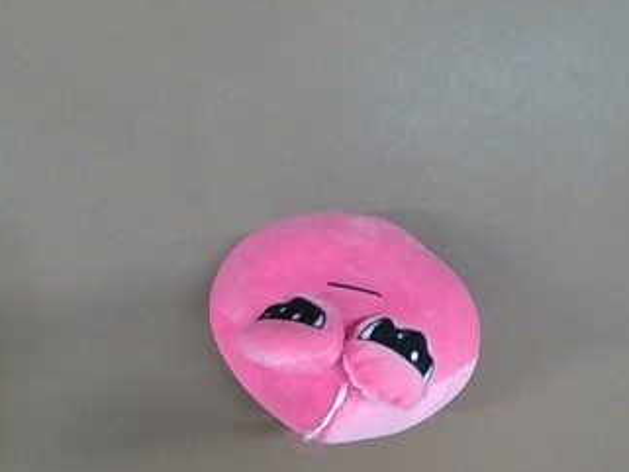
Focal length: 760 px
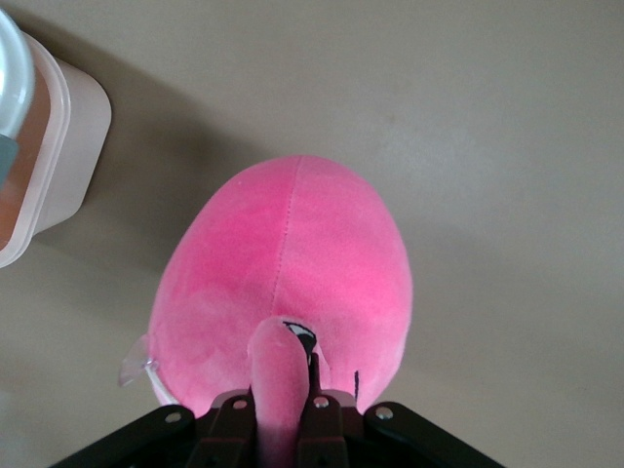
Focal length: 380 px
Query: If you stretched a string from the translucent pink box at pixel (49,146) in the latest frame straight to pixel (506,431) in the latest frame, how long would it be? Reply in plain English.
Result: They're about 710 millimetres apart.
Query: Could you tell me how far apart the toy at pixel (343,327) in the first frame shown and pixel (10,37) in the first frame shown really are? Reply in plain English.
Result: That's roughly 361 millimetres.
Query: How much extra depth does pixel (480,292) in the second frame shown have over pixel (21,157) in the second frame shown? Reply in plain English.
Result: Pixel (480,292) in the second frame shown sits 187 millimetres further back.
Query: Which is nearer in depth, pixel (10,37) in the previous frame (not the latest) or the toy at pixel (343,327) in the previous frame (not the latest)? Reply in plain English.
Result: Should be the toy at pixel (343,327) in the previous frame (not the latest).
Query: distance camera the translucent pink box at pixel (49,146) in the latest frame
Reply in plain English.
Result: 339 millimetres.
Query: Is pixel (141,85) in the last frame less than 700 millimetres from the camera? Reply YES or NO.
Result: YES
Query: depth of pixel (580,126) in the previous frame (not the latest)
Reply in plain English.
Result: I'd estimate 568 millimetres.
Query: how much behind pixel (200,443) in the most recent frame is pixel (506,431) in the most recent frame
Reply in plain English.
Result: I'd say 492 millimetres.
